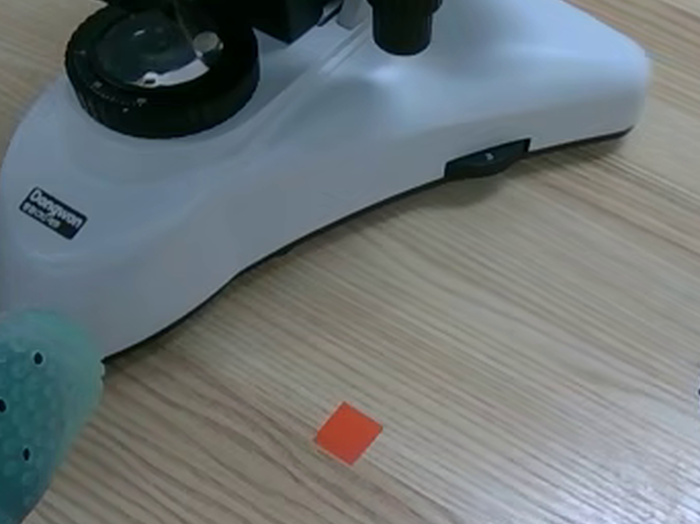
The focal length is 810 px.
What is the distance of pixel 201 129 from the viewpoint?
0.287 metres

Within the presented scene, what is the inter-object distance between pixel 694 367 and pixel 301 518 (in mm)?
168

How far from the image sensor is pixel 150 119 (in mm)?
282

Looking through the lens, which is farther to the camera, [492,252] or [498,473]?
[492,252]

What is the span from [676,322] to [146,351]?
216 mm

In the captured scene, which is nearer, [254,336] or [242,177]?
[242,177]

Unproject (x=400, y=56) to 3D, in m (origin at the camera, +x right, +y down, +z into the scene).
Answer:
(0.021, -0.081, 0.327)

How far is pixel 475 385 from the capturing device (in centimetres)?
30.9

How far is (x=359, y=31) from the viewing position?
32.2 centimetres

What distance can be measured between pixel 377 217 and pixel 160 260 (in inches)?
4.19

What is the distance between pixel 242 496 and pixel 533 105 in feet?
0.649

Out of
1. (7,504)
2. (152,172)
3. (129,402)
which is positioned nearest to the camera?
(7,504)

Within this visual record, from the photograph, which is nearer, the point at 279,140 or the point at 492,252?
the point at 279,140

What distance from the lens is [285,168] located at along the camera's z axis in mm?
301

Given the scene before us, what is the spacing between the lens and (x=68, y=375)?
11.0 cm

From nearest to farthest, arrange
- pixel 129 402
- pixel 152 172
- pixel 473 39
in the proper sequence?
pixel 152 172 → pixel 129 402 → pixel 473 39

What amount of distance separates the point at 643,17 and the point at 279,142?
0.826ft

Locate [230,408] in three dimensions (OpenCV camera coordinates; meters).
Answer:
(-0.045, 0.055, 0.307)

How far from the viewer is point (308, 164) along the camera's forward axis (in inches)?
12.06

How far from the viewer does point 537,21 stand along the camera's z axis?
1.164 feet

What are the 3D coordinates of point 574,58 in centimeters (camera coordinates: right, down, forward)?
(9.7, -8.8, 34.8)

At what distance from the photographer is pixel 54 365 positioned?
0.108 metres

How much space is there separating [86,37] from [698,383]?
0.857ft
